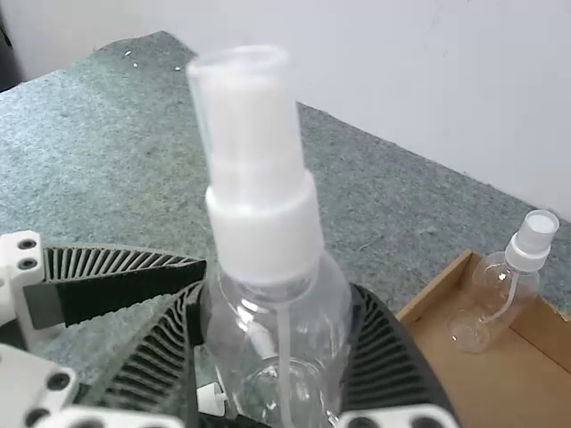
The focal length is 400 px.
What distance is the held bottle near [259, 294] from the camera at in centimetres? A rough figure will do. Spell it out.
ten centimetres

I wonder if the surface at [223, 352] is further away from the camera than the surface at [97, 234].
nope

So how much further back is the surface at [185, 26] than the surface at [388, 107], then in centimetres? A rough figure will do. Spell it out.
sixteen centimetres

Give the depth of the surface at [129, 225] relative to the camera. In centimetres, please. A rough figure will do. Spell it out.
forty-seven centimetres

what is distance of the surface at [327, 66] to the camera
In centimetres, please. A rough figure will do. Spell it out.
fifty-nine centimetres

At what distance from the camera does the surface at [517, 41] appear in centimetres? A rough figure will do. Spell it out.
forty-four centimetres

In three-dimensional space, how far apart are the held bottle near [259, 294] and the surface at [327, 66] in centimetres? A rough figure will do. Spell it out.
fifty-five centimetres

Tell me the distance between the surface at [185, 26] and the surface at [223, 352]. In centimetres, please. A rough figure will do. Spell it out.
seventy-four centimetres

